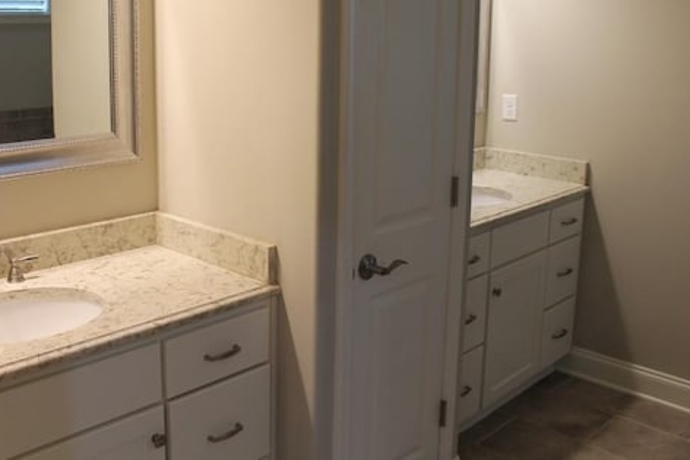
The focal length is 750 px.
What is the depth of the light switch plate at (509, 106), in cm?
351.4
